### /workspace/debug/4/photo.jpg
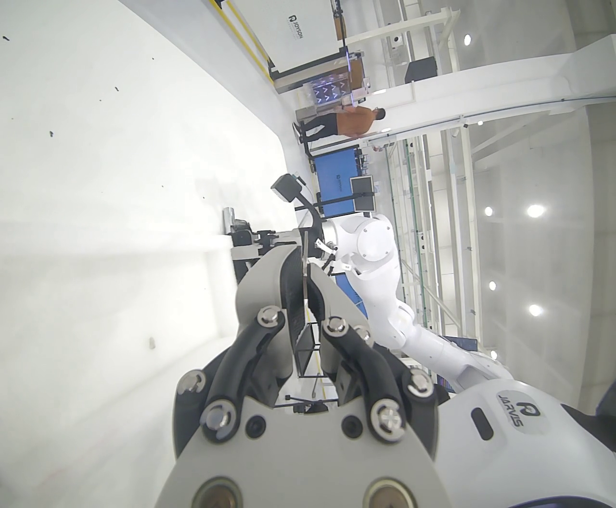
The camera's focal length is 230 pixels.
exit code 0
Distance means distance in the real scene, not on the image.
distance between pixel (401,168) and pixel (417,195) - 0.75 m
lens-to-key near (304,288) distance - 0.12 m
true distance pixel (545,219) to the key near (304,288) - 5.38 m
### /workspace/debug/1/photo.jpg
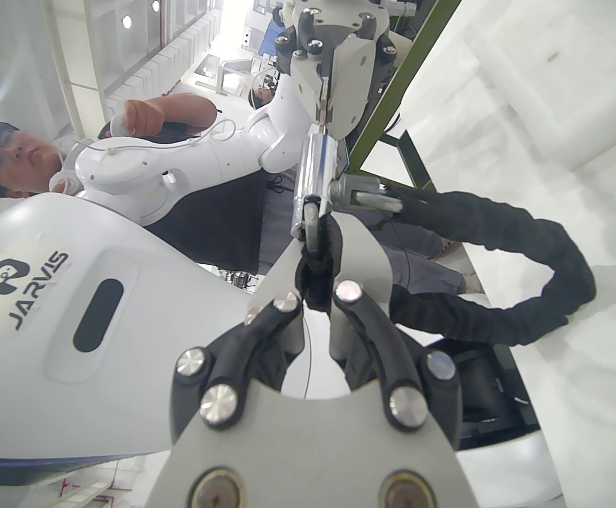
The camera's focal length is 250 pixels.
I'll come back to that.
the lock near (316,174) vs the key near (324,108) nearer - The lock
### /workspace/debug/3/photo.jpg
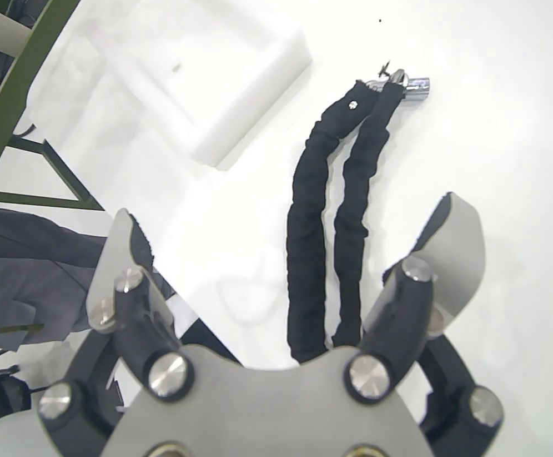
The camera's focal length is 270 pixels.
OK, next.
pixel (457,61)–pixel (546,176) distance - 0.12 m
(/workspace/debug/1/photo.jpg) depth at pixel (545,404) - 0.21 m
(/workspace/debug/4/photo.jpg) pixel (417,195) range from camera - 5.42 m
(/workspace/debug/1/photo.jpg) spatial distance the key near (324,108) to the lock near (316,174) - 0.06 m
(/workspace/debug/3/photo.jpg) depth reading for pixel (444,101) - 0.22 m
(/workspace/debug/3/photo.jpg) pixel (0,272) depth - 0.59 m
